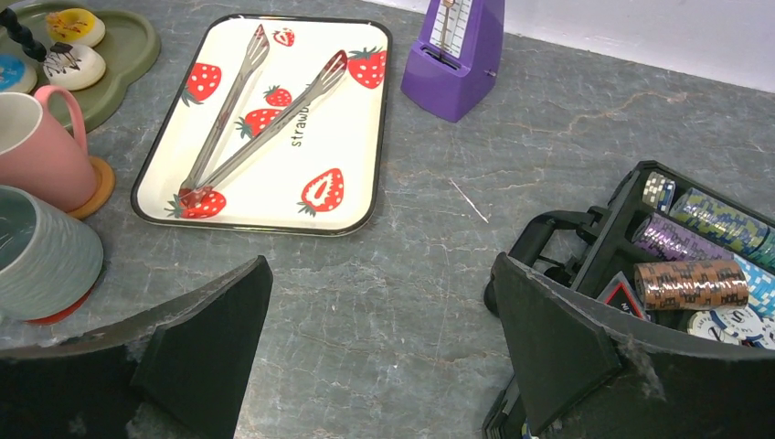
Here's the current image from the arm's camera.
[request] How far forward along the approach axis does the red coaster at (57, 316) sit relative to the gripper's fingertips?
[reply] 8.1 cm in the pointing direction.
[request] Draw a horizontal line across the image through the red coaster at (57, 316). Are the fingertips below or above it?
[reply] In the image, the fingertips are above the red coaster at (57, 316).
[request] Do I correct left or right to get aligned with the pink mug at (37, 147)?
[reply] Left for the pink mug at (37, 147).
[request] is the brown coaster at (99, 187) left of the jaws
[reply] yep
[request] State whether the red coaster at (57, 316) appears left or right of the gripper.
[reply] Hmm, left.
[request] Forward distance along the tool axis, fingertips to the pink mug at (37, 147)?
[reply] 19.0 cm ahead.
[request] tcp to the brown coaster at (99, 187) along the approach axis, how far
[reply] Around 22.1 cm forward.
